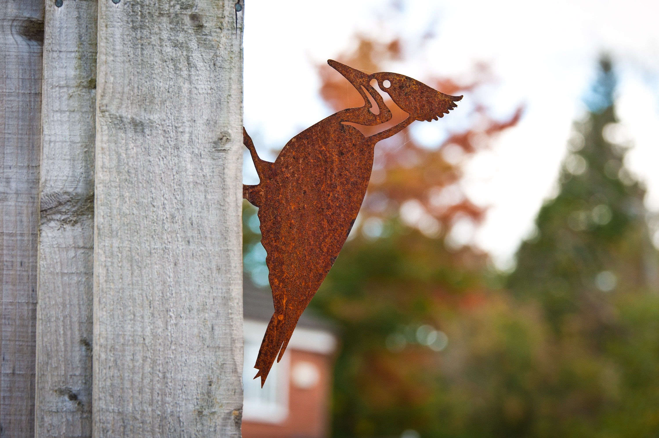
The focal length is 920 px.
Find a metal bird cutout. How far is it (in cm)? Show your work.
Position in the image: (324, 193)
Endpoints: (256, 375), (387, 72)
Size in pixels = √((387 − 256)² + (375 − 72)²) = 330 px
Actual size ≈ 26.7 cm
Distance = focal length × actual size ÷ size in pixels = 920 × 26.7 ÷ 330 = 74.4 cm
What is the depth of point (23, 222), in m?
0.724
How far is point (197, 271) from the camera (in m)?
0.682
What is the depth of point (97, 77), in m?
0.693
